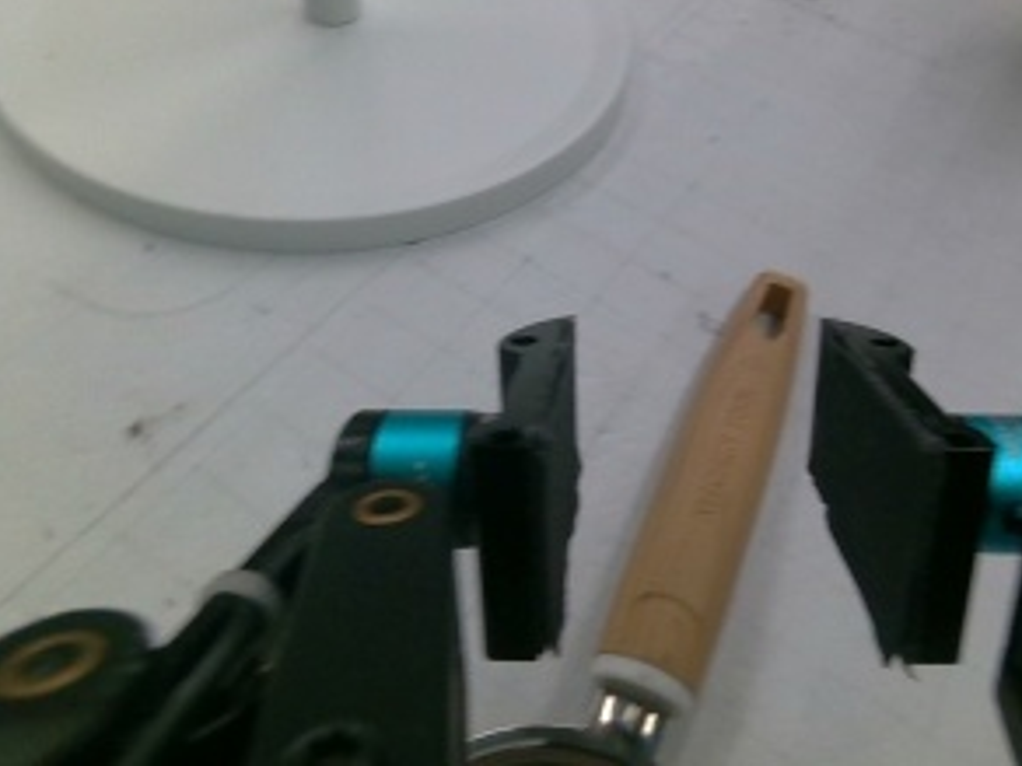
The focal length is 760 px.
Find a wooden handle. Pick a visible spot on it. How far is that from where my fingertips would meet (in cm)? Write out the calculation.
Where the fingertips would meet: pixel (687, 396), depth ≈ 11.4 cm
Wooden handle: pixel (670, 599), depth ≈ 14.8 cm
Forward = object depth − fingertip depth = 14.8 − 11.4 = 3.4 cm
Right of the fingertips ≈ 0.0 cm
Down from the fingertips ≈ 4.2 cm
Straight-line distance = √(forward² + right² + down²) = √(3.4² + 0.0² + 4.2²) = 5.4 cm
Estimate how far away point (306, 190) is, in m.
0.212
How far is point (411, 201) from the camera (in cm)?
21.5
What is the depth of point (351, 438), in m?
0.081
